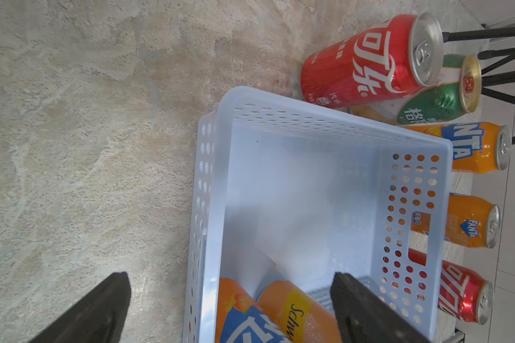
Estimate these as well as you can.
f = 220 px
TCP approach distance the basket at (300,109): 94 mm.
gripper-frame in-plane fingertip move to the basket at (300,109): 50 mm to the right, 44 mm up.
